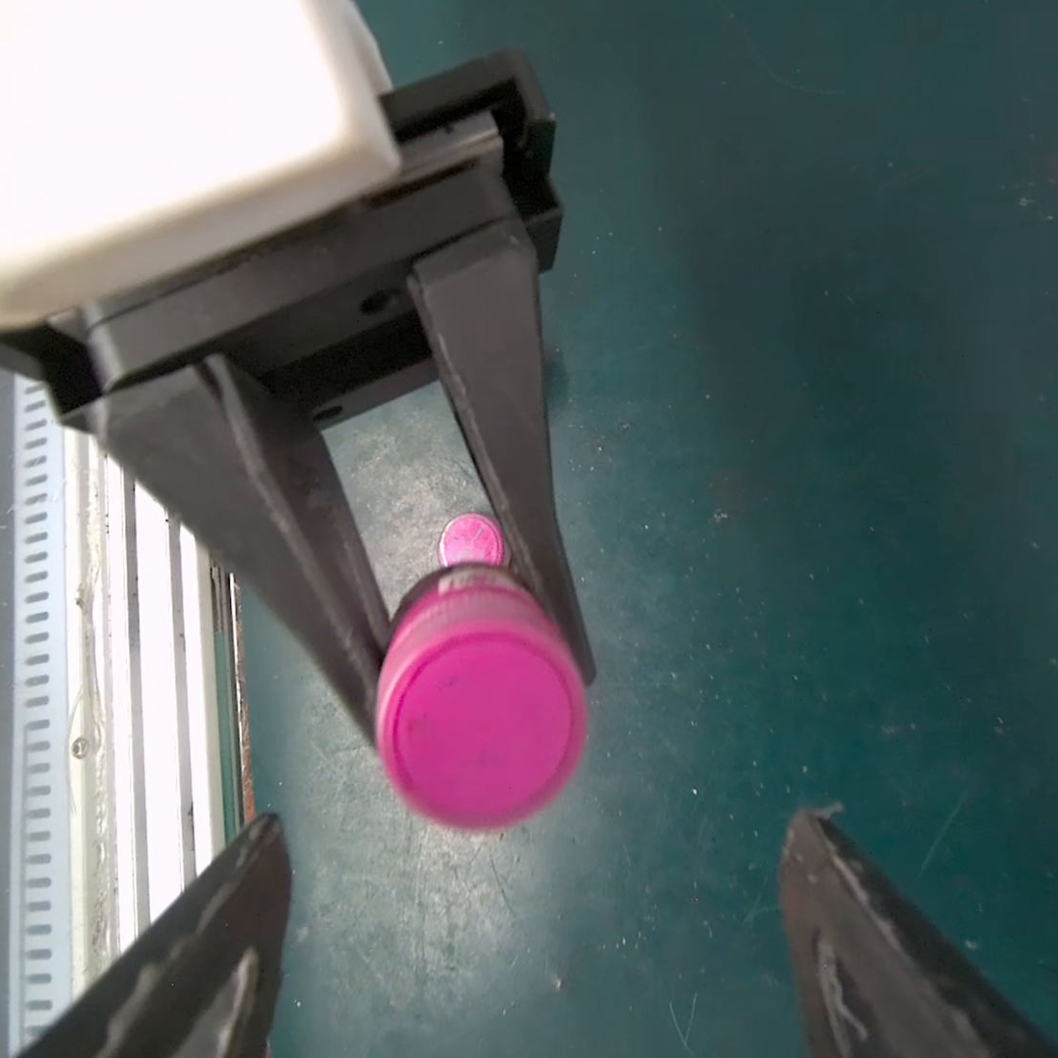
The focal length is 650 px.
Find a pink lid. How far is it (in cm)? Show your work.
Pixel: (483, 718)
Edges: (379, 698), (584, 698)
Apparent size = 584 - 379 = 205 px
Real size ≈ 3.0 cm
Depth = focal length × real size / apparent size = 650 × 3.0 / 205 = 9.5 cm
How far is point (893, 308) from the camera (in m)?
0.29
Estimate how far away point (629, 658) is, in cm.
29.3
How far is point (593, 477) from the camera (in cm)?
31.0
